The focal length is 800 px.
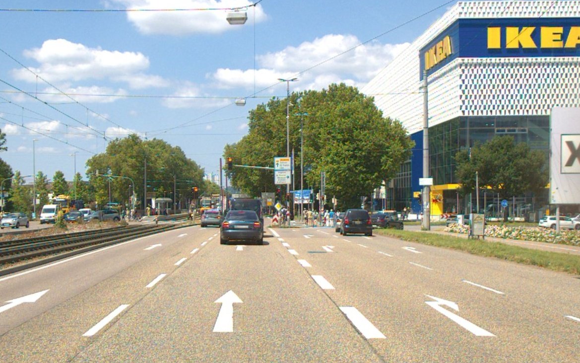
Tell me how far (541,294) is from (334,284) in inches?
155

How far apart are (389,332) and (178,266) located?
11473mm

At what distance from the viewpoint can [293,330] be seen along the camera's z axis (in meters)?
9.94

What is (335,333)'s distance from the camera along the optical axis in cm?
970

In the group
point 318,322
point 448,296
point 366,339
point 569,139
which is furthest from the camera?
point 569,139

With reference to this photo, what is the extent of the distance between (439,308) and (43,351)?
6443 mm

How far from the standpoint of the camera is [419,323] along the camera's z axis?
1080 cm

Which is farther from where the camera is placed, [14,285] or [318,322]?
[14,285]

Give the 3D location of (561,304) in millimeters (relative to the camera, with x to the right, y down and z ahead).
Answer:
(4483, 1941, 13333)

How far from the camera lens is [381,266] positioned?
70.0 ft

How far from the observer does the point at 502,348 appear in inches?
348

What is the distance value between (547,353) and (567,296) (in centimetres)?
640

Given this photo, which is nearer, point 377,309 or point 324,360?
point 324,360

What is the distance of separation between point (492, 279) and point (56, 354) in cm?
1209

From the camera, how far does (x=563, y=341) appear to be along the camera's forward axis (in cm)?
944

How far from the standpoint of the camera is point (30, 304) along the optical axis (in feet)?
41.3

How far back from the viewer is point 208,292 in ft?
47.1

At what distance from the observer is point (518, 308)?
41.4 feet

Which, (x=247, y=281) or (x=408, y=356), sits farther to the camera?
(x=247, y=281)

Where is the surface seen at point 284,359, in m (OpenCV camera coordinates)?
(-0.06, 1.71, 8.04)

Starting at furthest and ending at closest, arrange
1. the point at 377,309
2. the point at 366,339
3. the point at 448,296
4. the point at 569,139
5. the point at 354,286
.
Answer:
the point at 569,139, the point at 354,286, the point at 448,296, the point at 377,309, the point at 366,339

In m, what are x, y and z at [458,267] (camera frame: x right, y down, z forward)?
(4.53, 2.21, 21.62)

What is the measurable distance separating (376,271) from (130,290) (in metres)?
7.19
